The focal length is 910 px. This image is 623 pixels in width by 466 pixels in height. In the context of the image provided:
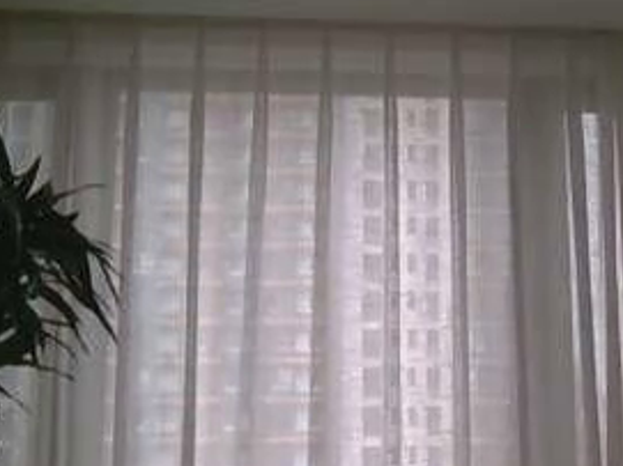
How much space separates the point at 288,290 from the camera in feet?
8.542

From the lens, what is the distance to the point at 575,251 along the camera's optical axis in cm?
260.0

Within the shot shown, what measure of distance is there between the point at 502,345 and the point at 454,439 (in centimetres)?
30.4

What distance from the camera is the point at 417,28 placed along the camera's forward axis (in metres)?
2.788

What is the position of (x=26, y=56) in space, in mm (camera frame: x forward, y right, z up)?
(2831, -808, 498)

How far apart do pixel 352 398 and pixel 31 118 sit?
48.74 inches

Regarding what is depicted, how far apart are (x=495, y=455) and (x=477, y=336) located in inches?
13.53

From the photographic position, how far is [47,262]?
2153 millimetres

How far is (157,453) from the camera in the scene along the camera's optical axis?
2493 millimetres

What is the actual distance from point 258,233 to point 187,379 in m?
0.463

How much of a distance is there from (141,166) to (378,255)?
28.61 inches

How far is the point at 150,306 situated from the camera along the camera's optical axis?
8.574ft

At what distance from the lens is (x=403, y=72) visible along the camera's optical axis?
2779mm

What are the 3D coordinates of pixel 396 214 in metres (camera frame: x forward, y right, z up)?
(2.655, 0.251, 0.052)

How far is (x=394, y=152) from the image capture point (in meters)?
2.704

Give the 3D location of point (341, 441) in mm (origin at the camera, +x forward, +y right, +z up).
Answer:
(2474, 83, -577)

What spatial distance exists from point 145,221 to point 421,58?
0.944 meters

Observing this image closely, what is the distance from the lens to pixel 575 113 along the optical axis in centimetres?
271.9
